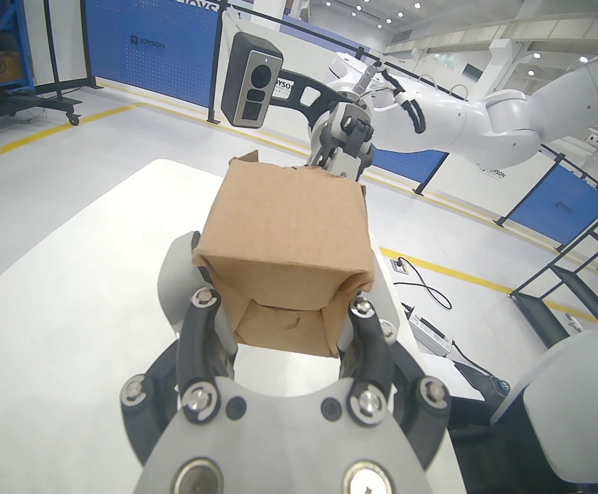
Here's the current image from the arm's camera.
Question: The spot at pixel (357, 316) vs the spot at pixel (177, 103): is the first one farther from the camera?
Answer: No

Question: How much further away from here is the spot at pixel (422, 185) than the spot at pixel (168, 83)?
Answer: ~0.60 m

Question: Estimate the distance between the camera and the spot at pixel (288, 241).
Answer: ~0.09 m

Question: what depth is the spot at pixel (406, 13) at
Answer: ~4.37 m

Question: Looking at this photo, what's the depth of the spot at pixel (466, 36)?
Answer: ~3.86 m

